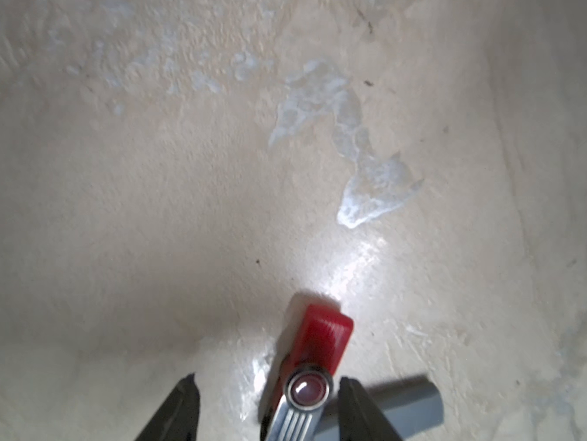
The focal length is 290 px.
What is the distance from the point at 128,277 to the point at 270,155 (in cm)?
5.9

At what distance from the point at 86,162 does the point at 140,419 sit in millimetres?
84

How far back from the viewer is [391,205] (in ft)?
0.353

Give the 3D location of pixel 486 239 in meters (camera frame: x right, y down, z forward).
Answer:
(0.074, 0.007, 0.118)

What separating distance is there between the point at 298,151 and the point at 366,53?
36 mm

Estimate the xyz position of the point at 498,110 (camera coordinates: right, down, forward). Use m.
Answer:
(0.072, -0.036, 0.110)

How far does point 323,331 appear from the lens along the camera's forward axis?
0.345 feet

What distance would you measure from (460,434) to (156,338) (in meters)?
0.134

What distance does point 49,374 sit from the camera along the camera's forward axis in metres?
0.091

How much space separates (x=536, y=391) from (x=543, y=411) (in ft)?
0.037

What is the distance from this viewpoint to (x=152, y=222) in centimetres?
9.1

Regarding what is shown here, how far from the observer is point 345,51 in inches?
3.78

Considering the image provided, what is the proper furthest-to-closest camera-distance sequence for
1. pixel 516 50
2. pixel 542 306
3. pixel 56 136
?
1. pixel 542 306
2. pixel 516 50
3. pixel 56 136

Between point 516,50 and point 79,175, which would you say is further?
point 516,50

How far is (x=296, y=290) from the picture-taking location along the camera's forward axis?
104 mm

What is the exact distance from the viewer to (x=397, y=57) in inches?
3.92

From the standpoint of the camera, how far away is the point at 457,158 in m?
0.110

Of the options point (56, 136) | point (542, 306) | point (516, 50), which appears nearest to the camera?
point (56, 136)

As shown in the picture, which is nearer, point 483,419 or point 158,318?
point 158,318

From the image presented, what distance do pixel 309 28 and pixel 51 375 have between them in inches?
5.29

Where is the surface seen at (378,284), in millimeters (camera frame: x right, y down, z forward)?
(31, 22, 111)

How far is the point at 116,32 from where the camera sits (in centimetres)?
8.1

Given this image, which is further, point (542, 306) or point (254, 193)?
point (542, 306)
